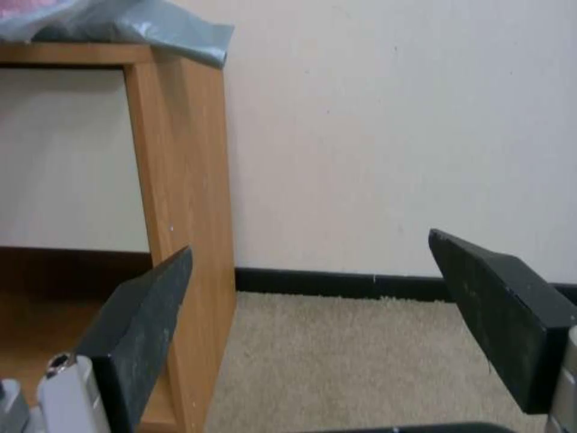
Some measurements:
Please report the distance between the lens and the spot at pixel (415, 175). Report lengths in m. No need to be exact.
Estimated at 0.72 meters.

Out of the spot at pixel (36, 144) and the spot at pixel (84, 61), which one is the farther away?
That would be the spot at pixel (36, 144).

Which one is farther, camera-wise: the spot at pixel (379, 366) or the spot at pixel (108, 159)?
The spot at pixel (379, 366) is more distant.

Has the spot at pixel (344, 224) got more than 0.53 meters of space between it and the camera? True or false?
true

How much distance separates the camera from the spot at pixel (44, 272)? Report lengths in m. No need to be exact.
Approximately 0.63 meters.

